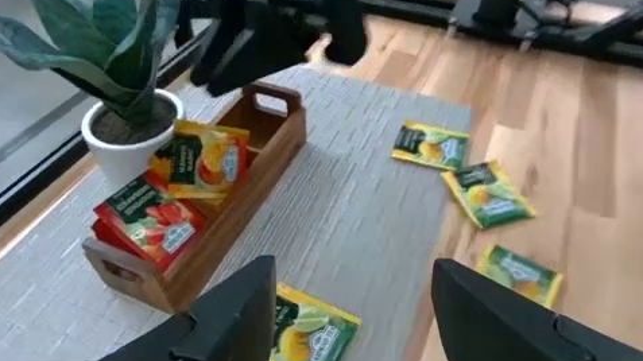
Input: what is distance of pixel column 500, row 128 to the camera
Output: 51.5 cm
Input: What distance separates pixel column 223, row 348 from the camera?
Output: 6.4 cm
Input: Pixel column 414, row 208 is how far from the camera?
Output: 43.0 cm
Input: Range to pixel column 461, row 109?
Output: 54.0 cm
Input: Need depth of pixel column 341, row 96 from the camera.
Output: 56.4 cm
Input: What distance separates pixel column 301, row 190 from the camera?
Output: 44.8 cm
